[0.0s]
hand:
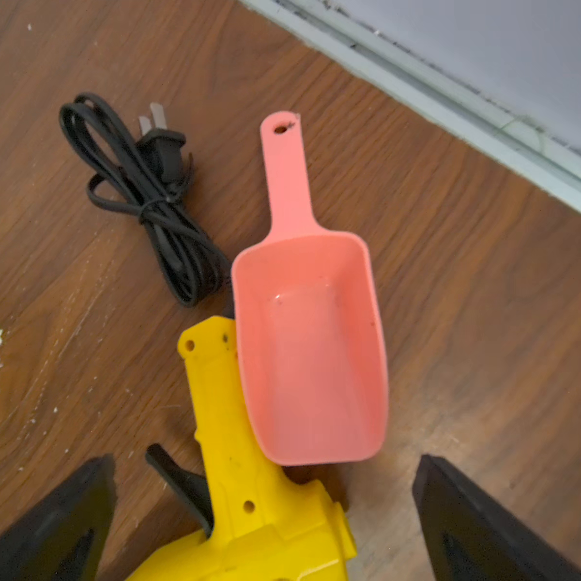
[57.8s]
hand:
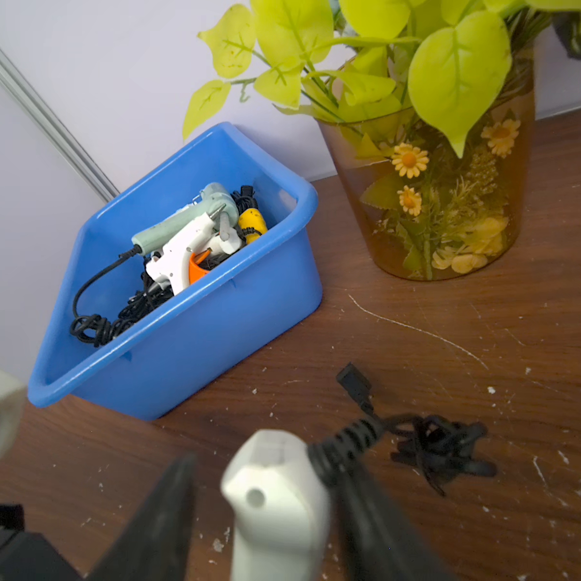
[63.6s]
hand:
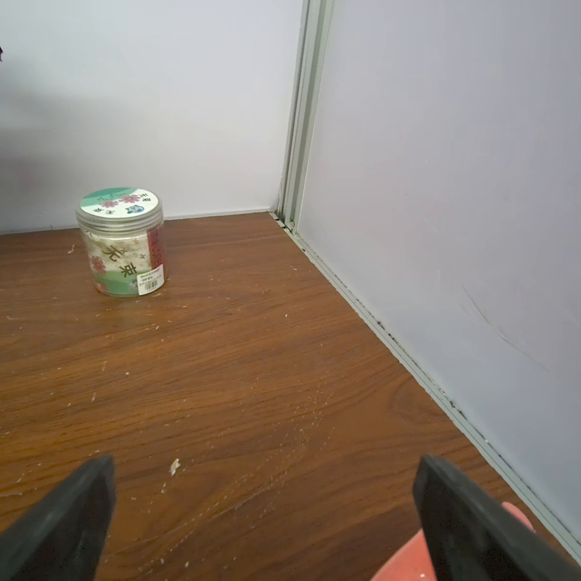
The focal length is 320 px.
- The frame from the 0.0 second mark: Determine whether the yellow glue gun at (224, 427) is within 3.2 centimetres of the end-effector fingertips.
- Nope.
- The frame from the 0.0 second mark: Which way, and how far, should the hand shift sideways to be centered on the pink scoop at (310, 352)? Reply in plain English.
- Should be 2 centimetres right.
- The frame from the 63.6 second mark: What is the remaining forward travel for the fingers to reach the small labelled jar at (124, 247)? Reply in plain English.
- The small labelled jar at (124, 247) is 25 centimetres ahead.
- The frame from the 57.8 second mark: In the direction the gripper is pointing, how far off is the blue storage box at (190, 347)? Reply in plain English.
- Looks like 20 centimetres.
